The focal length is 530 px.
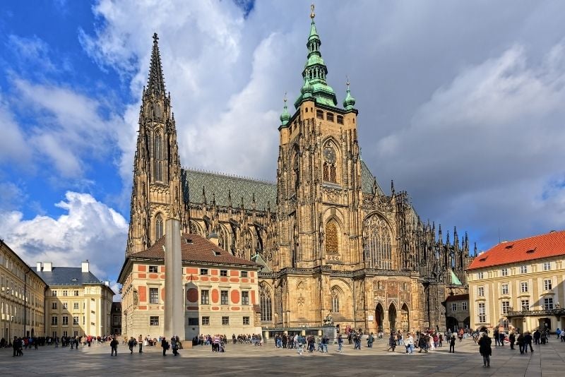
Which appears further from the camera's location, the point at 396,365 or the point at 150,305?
the point at 150,305

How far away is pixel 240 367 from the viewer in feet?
84.7

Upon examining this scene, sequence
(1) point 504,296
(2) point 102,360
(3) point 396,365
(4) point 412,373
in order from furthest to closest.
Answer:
(1) point 504,296
(2) point 102,360
(3) point 396,365
(4) point 412,373

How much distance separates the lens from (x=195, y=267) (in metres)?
57.3

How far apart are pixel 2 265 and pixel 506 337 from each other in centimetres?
5239

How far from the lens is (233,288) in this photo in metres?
59.4

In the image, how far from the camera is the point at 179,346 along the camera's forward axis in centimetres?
3962

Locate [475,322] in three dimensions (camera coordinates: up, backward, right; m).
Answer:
(-18.37, -73.31, 26.51)

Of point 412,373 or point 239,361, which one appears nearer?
point 412,373

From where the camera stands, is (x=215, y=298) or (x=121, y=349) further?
(x=215, y=298)

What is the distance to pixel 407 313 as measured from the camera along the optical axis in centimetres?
7981

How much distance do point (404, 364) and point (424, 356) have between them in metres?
7.51

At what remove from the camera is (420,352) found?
3822 centimetres

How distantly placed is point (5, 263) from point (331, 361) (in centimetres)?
4569

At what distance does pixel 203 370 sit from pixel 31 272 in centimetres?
6242

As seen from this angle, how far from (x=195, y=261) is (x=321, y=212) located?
2740 cm

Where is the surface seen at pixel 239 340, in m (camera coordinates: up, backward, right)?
(-16.03, -56.28, -4.50)

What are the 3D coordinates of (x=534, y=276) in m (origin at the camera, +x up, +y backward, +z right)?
(-10.96, -66.56, 31.37)

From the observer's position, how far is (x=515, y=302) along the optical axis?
6806cm

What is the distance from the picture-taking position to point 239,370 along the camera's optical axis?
2414 centimetres

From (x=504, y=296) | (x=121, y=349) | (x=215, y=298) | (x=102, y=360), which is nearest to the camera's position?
(x=102, y=360)

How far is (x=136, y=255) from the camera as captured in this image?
53.7 meters

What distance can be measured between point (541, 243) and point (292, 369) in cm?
5499
